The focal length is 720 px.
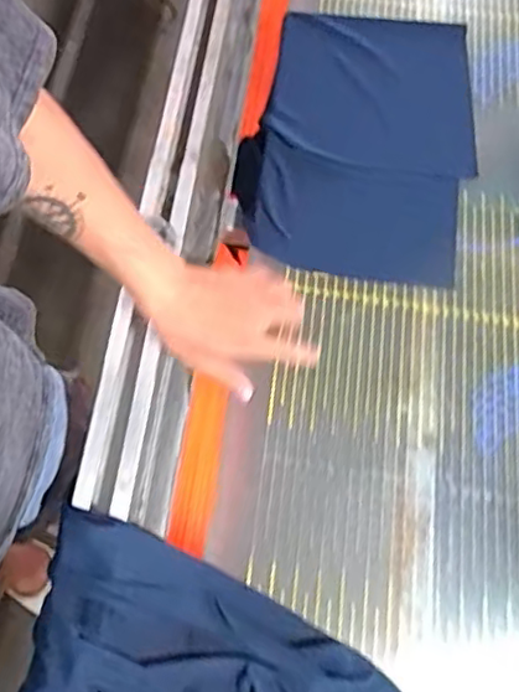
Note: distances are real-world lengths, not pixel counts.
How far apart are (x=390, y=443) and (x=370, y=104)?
15.18 inches

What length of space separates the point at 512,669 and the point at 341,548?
160mm

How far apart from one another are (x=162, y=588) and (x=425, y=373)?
309 mm

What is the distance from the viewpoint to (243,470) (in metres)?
0.696

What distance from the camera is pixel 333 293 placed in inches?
29.09

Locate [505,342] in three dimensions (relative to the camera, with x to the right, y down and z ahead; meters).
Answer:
(0.242, -0.011, 0.742)

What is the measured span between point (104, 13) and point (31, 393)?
5.079 ft

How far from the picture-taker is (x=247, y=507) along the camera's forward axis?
27.10 inches

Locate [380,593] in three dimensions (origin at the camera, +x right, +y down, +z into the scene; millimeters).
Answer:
(100, 201, 671)

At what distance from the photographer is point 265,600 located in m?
0.655

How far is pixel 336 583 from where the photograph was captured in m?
0.669

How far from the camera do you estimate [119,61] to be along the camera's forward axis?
1.808 m

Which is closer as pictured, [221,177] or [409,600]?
[409,600]

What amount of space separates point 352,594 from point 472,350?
0.253 metres

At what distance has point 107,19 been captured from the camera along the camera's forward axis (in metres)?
1.806

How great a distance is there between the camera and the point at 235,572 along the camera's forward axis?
26.49 inches

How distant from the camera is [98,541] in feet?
2.055

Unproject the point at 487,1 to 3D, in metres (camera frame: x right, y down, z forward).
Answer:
(0.285, -0.433, 0.853)

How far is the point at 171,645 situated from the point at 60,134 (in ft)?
1.366
